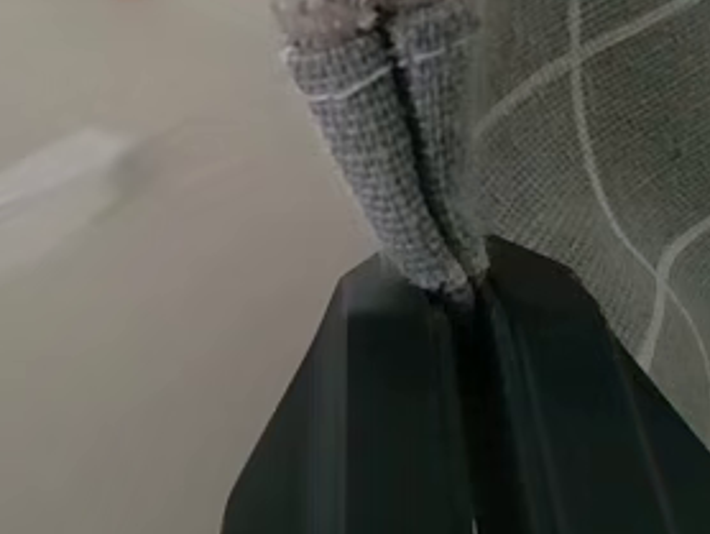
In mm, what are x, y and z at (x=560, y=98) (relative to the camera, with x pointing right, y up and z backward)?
(24, 20, -116)

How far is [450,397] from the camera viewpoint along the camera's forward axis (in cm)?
7.0

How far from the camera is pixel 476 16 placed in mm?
73

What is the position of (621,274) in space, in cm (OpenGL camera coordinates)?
(3.7, -0.1, -13.7)

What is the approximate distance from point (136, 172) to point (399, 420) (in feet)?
0.919

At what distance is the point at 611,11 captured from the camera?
0.118 metres

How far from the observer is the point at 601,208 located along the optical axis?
13.0cm

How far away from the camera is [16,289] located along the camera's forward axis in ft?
0.908

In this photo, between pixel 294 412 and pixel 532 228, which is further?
pixel 532 228

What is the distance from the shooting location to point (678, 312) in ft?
0.497

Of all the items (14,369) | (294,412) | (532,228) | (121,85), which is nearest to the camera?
(294,412)

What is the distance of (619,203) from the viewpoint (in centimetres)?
13.3

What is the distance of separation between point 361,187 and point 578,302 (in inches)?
0.74

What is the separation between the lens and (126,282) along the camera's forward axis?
0.890 ft

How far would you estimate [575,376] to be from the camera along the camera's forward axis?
7.1cm

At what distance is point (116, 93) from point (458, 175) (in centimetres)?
35.3

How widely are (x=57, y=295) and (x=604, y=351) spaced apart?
22.1cm

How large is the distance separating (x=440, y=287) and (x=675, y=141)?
7.2 centimetres

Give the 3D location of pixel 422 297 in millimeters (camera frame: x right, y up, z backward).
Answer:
(5, -2, -78)

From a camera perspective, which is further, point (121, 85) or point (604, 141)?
point (121, 85)

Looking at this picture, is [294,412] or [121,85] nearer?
[294,412]

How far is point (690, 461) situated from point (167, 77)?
1.227 ft

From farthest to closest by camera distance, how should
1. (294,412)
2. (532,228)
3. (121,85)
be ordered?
(121,85)
(532,228)
(294,412)
